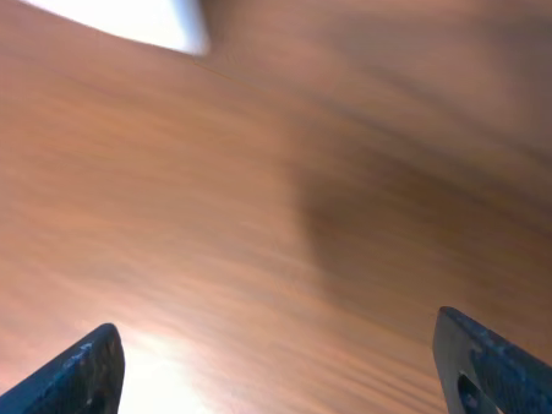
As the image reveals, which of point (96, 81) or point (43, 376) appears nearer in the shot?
point (43, 376)

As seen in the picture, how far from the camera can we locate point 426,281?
0.17m

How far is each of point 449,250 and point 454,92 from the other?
72 mm

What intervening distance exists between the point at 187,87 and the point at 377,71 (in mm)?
91

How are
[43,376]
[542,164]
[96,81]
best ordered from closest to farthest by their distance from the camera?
1. [43,376]
2. [542,164]
3. [96,81]

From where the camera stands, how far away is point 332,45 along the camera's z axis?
0.19 m

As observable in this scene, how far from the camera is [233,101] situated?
0.19 metres

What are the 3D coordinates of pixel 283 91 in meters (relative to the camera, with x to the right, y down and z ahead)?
(0.003, -0.055, 0.188)

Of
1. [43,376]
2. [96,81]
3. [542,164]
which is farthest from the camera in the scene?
[96,81]

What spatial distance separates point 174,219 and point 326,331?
0.09 metres

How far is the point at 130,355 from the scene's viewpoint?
181mm

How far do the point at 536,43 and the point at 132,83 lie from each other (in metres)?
0.19

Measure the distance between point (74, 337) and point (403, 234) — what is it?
159 millimetres

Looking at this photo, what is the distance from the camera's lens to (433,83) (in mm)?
183

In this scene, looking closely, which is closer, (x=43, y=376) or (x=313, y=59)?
(x=43, y=376)

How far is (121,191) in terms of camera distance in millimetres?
189

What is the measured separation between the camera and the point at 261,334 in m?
0.18

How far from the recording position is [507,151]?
0.18 metres

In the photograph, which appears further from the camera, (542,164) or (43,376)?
(542,164)

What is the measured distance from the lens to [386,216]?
178 millimetres

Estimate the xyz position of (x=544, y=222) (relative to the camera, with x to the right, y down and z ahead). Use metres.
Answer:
(0.116, 0.007, 0.173)

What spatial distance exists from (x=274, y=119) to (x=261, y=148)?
0.050ft

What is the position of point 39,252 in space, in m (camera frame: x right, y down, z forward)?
(-0.115, 0.022, 0.189)
